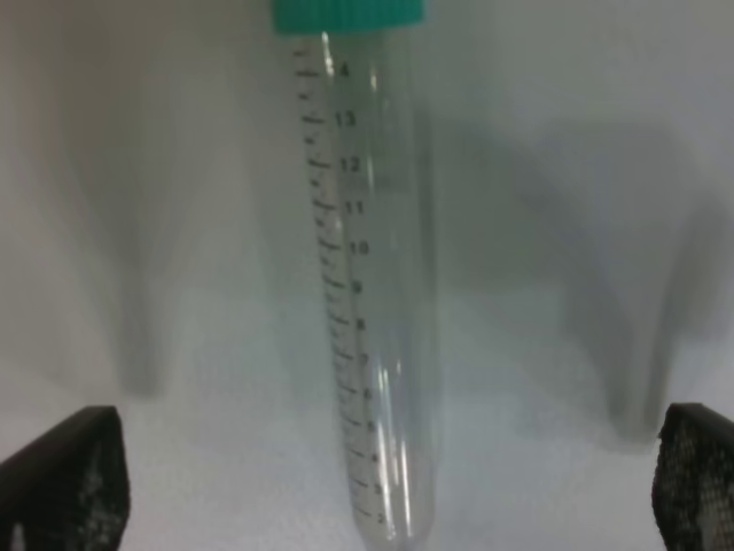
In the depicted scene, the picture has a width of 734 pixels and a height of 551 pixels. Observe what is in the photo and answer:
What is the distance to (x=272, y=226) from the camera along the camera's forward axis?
123mm

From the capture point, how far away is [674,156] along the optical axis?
0.117 m

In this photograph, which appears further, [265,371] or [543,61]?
[265,371]

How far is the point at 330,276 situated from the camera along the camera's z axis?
0.121 meters

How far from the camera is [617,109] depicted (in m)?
0.114

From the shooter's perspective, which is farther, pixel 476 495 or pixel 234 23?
pixel 476 495

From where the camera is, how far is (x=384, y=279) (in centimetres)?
12.3

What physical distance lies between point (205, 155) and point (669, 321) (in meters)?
0.087

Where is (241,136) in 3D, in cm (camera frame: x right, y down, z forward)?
(-2.2, -2.4, 11.8)

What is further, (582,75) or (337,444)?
(337,444)

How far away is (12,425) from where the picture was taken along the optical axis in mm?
139

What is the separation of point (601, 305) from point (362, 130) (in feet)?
0.176

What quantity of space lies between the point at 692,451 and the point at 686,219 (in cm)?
3.9

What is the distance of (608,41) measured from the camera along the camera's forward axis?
0.364 feet

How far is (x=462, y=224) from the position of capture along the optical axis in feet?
0.400

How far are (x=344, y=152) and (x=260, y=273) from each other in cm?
2.9

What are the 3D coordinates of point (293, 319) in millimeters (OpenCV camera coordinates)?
(-14, 8, 129)

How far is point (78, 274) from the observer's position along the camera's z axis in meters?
0.128

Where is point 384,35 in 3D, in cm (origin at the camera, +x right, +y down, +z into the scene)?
(0.2, -3.6, 10.6)

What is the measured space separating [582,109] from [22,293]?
0.341ft

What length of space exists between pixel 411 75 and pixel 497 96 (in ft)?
0.047
